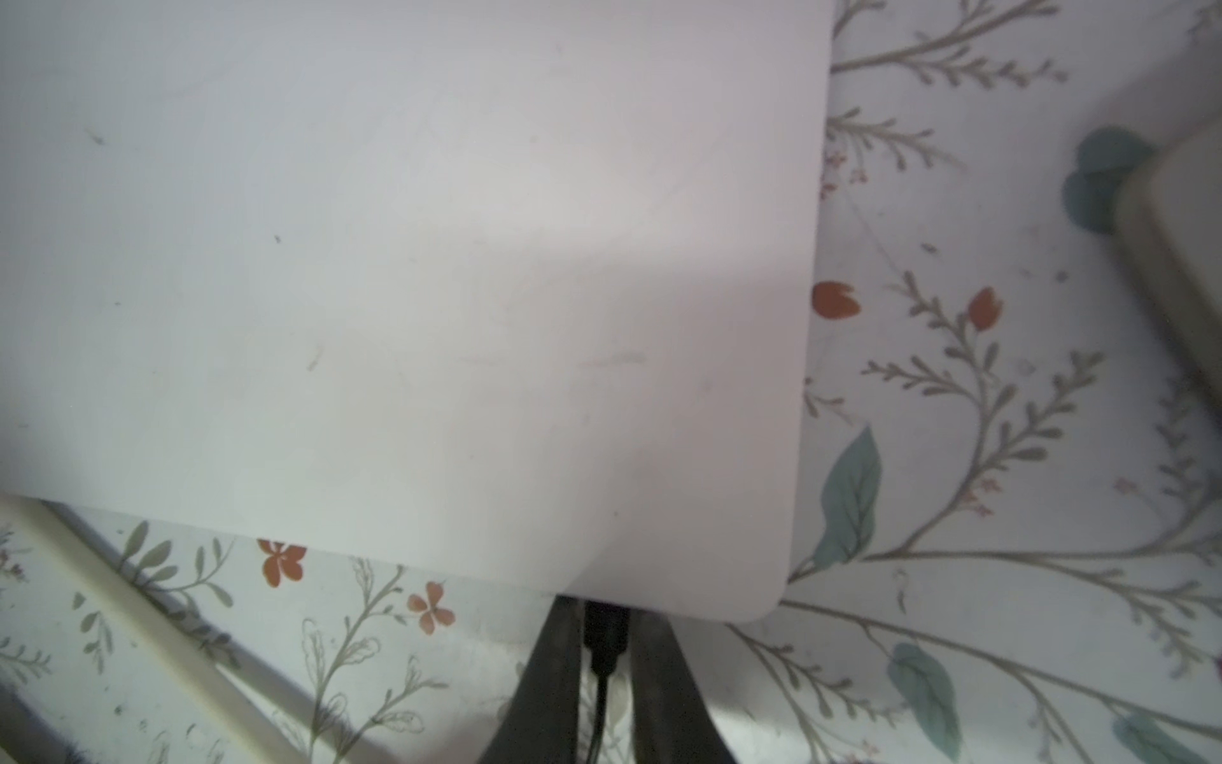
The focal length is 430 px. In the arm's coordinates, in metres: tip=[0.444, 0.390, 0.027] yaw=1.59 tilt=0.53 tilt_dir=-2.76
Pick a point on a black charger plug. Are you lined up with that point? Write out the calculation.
Black charger plug: pixel (605, 638)
Where the gripper would land: (608, 618)
Error right in the image ≈ -0.001 m
Error up in the image ≈ -0.004 m
Image right, in the arm's axes = (cos(yaw), sin(yaw)) = (cos(1.59), sin(1.59)) = (-0.019, 1.000)
Image up, in the arm's axes = (-sin(yaw), cos(yaw)) = (-1.000, -0.019)
Move = error right * image right + error up * image up = -0.001 * (-0.019, 1.000) + (-0.004) * (-1.000, -0.019) = (0.004, -0.001) m
Target = tip + move = (0.444, 0.390) + (0.004, -0.001) = (0.448, 0.389) m
Distance to move = sqrt(0.004^2 + (-0.001)^2) = 0.004 m
Lined up (within 0.02 m)? 0.004 < 0.02, so yes
